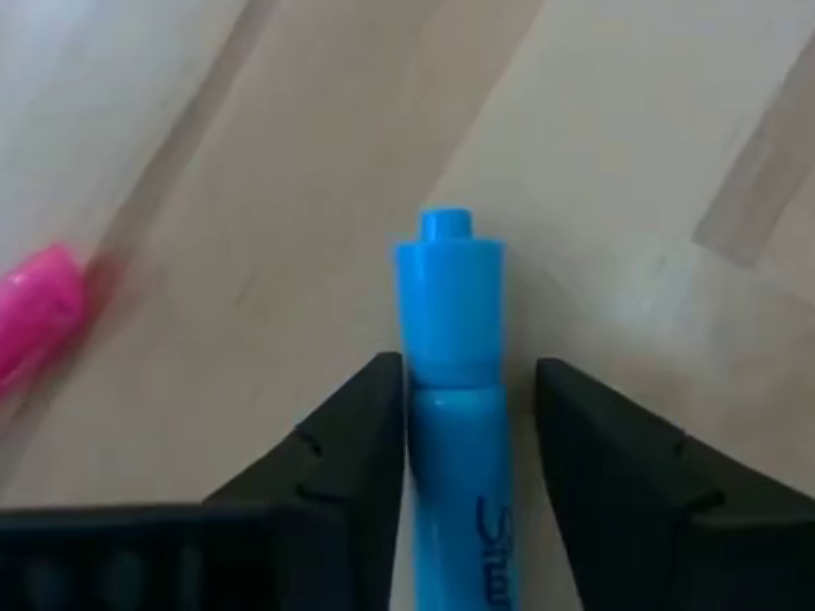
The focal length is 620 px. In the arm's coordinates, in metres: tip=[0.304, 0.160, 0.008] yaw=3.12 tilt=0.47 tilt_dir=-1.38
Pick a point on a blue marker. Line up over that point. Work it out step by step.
Blue marker: at (446, 309)
Spot straight below the gripper: (477, 383)
Gap right in the image ≈ -0.004 m
Gap up in the image ≈ 0.012 m
Image right, in the arm's axes = (cos(yaw), sin(yaw)) = (cos(3.12), sin(3.12)) = (-1.000, 0.022)
Image up, in the arm's axes = (-sin(yaw), cos(yaw)) = (-0.022, -1.000)
Move = gap right · image right + gap up · image up = -0.004 · (-1.000, 0.022) + 0.012 · (-0.022, -1.000) = (0.004, -0.012) m
New position = tip + move = (0.304, 0.160) + (0.004, -0.012) = (0.308, 0.148) m
Length of the move = √(0.004² + (-0.012)²) = 0.013 m
Lined up to begin with (within 0.02 m)? 0.013 < 0.02, so yes
